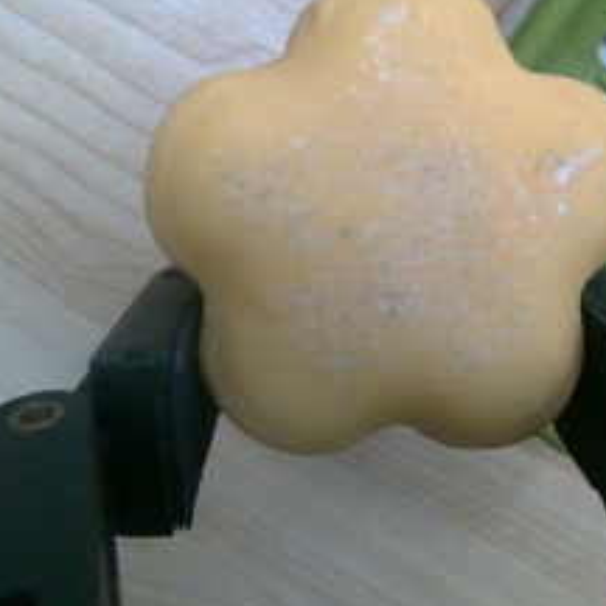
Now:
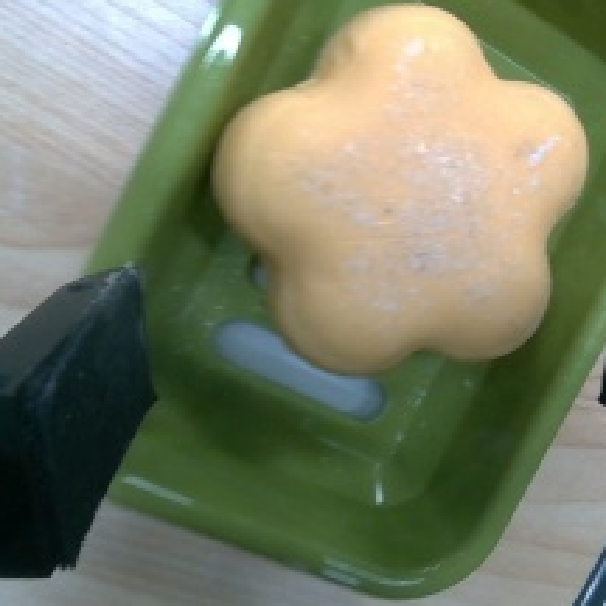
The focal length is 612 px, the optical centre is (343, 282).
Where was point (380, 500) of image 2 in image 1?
hidden
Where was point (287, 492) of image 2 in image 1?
hidden
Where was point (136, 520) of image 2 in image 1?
hidden
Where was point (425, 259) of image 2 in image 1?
moved
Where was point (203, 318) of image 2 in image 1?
hidden
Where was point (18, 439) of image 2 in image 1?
on the gripper
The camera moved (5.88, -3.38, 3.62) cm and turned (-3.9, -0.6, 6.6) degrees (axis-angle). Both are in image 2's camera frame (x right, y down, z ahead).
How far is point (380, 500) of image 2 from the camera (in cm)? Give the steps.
Match in image 1: hidden, so can't triangulate
Estimated depth ≈ 13.7 cm
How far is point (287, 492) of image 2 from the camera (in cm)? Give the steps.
Match in image 1: hidden, so can't triangulate
Estimated depth ≈ 12.5 cm
